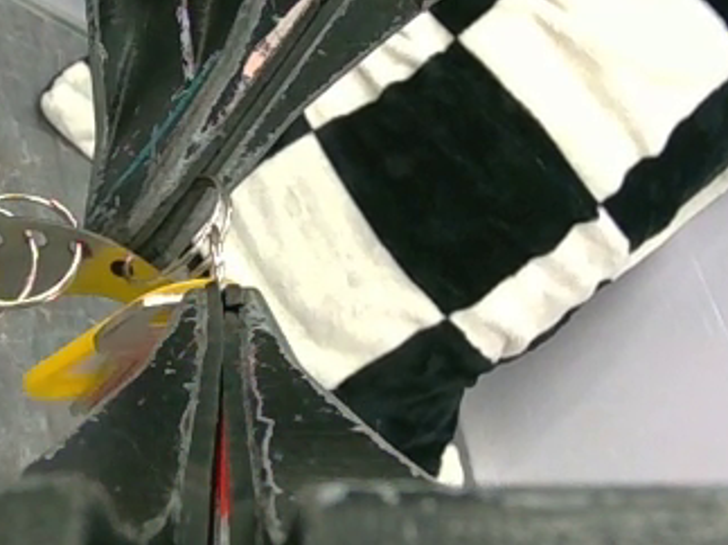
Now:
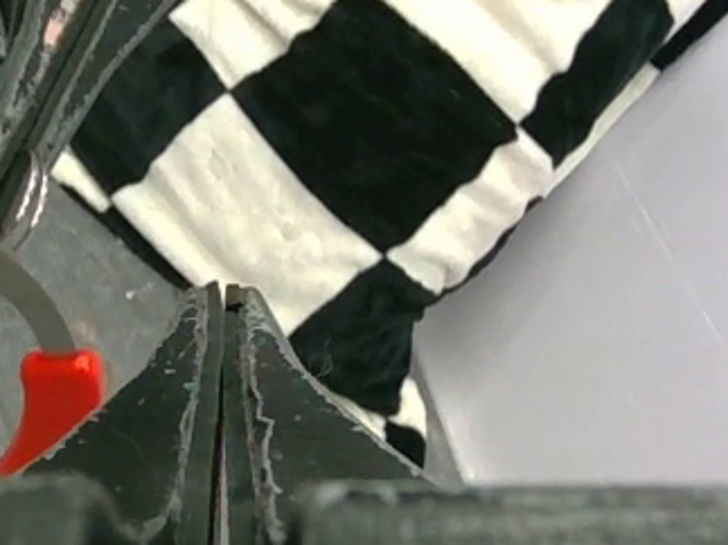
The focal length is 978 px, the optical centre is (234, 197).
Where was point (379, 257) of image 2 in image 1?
[442, 318]
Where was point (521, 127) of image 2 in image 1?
[603, 206]
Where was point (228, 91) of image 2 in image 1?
[313, 131]
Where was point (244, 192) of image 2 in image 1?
[315, 234]
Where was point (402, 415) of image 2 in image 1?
[440, 480]
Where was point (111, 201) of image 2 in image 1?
hidden
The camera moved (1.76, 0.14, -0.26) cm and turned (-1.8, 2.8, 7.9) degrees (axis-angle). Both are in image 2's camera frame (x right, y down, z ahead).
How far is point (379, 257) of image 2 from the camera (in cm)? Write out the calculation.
Same point in image 1: (442, 318)
Lens distortion: small
Corrected for the turn = (442, 318) rotated by (1.8, -2.8, -7.9) degrees = (404, 260)
Shift in x = 404 - 379 = 25 px
Pixels from centre = 404 - 234 = 170 px
Depth = (focal length * move right - pixels from centre * move ahead) / shift = (978 * 1.76 - 170 * (-0.26)) / 25 = (1721.28 - (-44.2)) / 25 = 1765.48 / 25 = 70.6 cm
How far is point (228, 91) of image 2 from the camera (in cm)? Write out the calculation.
Same point in image 1: (313, 131)
Lens distortion: small
Corrected for the turn = (313, 131) rotated by (1.8, -2.8, -7.9) degrees = (253, 93)
Shift in x = 253 - 228 = 25 px
Pixels from centre = 253 - 234 = 19 px
Depth = (focal length * move right - pixels from centre * move ahead) / shift = (978 * 1.76 - 19 * (-0.26)) / 25 = (1721.28 - (-4.94)) / 25 = 1726.22 / 25 = 69.0 cm
